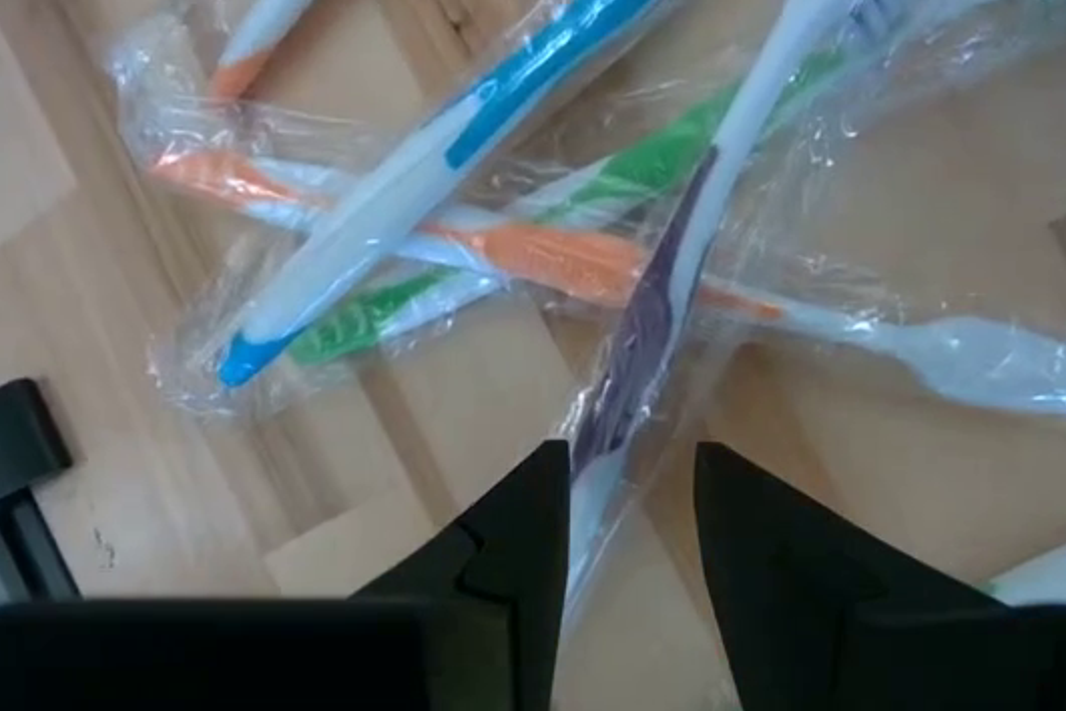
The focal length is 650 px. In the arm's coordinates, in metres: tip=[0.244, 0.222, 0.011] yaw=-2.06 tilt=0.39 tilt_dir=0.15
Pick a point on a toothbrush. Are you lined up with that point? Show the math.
Toothbrush: at (362, 229)
Going straight down, the gripper lands at: (648, 444)
Error right in the picture ≈ -0.052 m
Error up in the picture ≈ 0.041 m
Picture right, in the arm's axes = (cos(yaw), sin(yaw)) = (cos(-2.06), sin(-2.06)) = (-0.470, -0.883)
Picture up, in the arm's axes = (-sin(yaw), cos(yaw)) = (0.883, -0.470)
Move = error right * picture right + error up * picture up = -0.052 * (-0.470, -0.883) + 0.041 * (0.883, -0.470) = (0.061, 0.027) m
New position = tip + move = (0.244, 0.222) + (0.061, 0.027) = (0.305, 0.249) m
Distance to move = sqrt(0.061^2 + 0.027^2) = 0.067 m
Lined up (within 0.02 m)? 0.067 >= 0.02, so no
